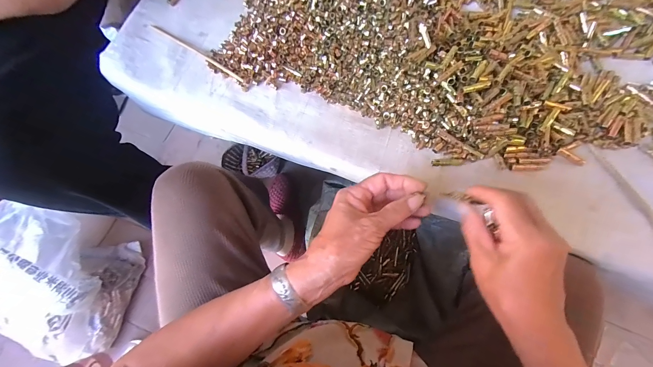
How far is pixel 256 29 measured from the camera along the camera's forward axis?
0.425m

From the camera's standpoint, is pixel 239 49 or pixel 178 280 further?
pixel 239 49

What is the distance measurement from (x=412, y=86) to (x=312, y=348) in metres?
0.356

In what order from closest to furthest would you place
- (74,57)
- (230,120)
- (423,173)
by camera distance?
(423,173), (230,120), (74,57)

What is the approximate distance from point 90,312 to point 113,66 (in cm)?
61.0

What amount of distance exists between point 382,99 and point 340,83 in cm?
6.8

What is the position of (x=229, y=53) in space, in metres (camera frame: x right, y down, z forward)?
(-0.152, -0.205, 0.439)

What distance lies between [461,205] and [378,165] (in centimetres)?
12.7

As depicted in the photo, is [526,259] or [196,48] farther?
[196,48]

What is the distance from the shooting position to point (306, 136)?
1.323 ft

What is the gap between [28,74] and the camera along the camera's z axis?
45.8 centimetres

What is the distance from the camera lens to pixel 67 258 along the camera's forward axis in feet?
2.324

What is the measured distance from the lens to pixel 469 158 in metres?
0.373

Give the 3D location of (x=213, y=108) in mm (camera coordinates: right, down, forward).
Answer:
(-172, -114, 426)

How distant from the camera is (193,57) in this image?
1.492 ft

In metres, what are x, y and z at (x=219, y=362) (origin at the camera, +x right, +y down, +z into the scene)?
(-0.097, 0.162, 0.253)

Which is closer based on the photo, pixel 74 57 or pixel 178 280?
pixel 178 280

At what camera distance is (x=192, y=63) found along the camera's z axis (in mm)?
449

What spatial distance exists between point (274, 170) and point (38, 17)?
1.697 ft

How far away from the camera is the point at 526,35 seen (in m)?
0.409

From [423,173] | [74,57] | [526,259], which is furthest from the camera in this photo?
[74,57]

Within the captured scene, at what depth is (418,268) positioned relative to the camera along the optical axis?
1.836ft

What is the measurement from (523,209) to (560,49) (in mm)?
331
